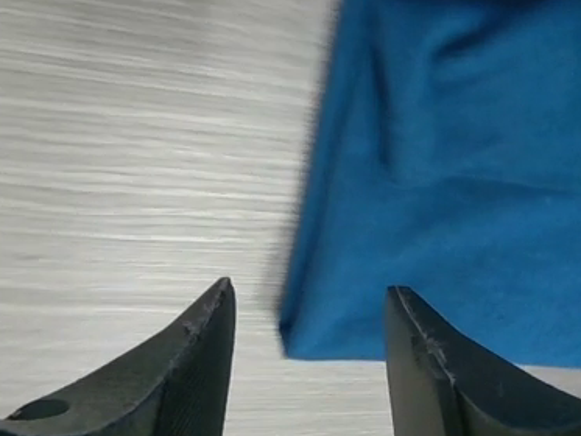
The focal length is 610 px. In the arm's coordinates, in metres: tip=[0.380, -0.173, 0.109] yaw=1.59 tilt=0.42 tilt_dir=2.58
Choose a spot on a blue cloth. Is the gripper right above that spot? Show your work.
Blue cloth: pixel (577, 49)
Where the gripper would land: (255, 147)
Gap right in the image ≈ 0.108 m
Gap up in the image ≈ 0.037 m
Image right, in the arm's axes = (cos(yaw), sin(yaw)) = (cos(1.59), sin(1.59)) = (-0.019, 1.000)
Image up, in the arm's axes = (-sin(yaw), cos(yaw)) = (-1.000, -0.019)
Move = gap right * image right + gap up * image up = 0.108 * (-0.019, 1.000) + 0.037 * (-1.000, -0.019) = (-0.039, 0.107) m
New position = tip + move = (0.380, -0.173) + (-0.039, 0.107) = (0.341, -0.066) m
Length of the move = sqrt((-0.039)^2 + 0.107^2) = 0.114 m
Lined up (within 0.02 m)? 0.114 >= 0.02, so no
